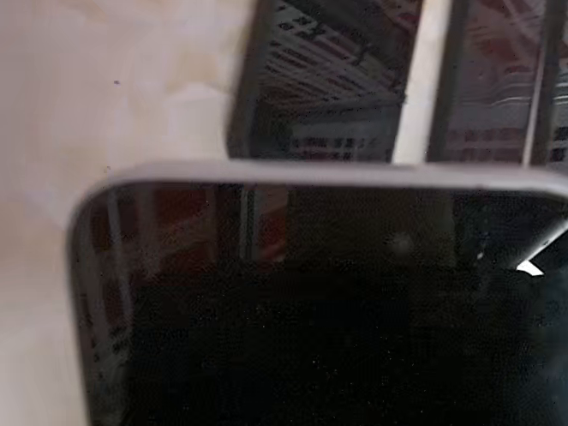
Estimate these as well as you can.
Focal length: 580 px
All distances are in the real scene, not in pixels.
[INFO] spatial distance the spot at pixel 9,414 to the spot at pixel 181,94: 10 cm.
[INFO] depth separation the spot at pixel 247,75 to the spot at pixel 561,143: 15 cm.
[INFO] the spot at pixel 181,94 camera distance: 19 cm.
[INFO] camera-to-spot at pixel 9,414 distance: 16 cm.
